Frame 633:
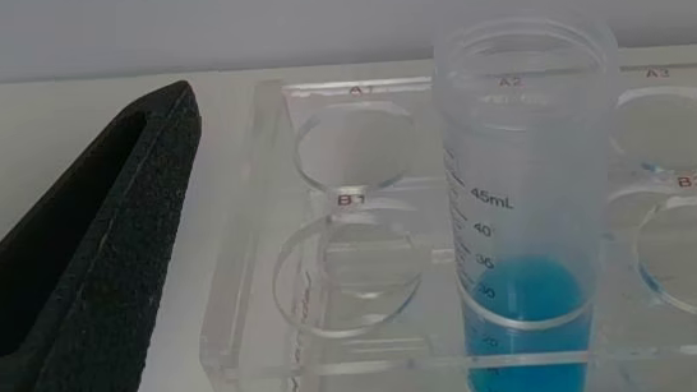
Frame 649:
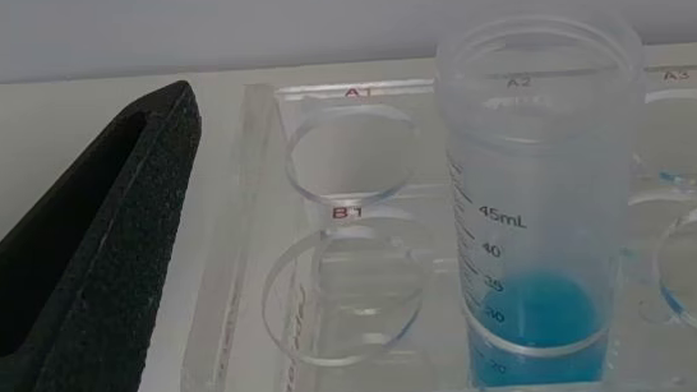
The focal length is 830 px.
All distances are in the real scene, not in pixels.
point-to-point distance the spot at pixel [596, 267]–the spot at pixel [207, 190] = 7.3 inches
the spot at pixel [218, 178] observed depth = 11.9 inches
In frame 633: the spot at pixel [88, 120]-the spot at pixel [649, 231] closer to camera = the spot at pixel [649, 231]
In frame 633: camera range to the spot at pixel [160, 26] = 13.0 inches
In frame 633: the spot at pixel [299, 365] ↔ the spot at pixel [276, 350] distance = 0.4 inches
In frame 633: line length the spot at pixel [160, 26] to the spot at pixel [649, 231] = 7.9 inches
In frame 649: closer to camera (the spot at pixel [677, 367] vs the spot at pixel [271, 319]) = the spot at pixel [677, 367]
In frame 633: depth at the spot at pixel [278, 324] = 9.4 inches
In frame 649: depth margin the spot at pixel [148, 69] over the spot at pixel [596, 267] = 7.7 inches
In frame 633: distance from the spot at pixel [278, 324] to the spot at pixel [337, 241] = 1.3 inches
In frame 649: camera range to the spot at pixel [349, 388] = 8.8 inches
